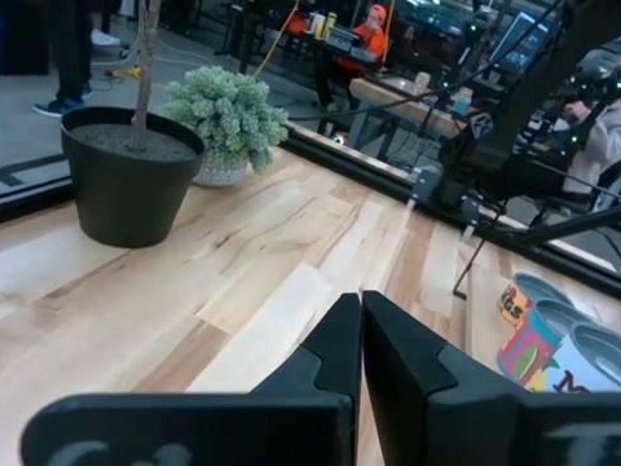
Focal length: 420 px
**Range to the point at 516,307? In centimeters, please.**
40.5

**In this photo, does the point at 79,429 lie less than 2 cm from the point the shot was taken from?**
no

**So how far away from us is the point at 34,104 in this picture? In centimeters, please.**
276.2

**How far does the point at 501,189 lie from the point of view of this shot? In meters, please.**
0.694

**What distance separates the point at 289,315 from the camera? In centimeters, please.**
38.6

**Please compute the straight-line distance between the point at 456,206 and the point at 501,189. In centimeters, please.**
7.8

